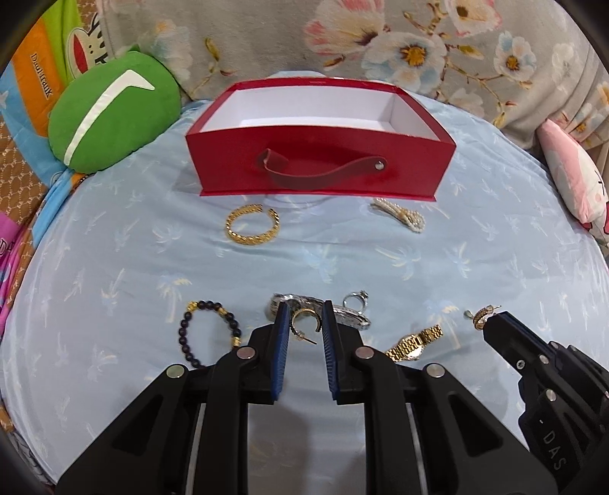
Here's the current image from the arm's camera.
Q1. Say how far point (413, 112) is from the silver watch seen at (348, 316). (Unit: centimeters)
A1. 35.1 centimeters

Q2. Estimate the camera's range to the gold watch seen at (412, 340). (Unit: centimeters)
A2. 17.4 centimeters

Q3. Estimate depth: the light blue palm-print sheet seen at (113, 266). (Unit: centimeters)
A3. 21.7 centimeters

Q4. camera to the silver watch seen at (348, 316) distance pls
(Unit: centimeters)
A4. 19.0 centimeters

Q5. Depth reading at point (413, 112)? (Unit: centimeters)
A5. 32.3 centimeters

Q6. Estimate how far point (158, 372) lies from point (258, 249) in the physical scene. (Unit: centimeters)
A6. 15.6 centimeters

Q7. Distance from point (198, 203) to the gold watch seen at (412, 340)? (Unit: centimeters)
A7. 28.8 centimeters

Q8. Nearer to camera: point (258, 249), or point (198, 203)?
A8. point (258, 249)

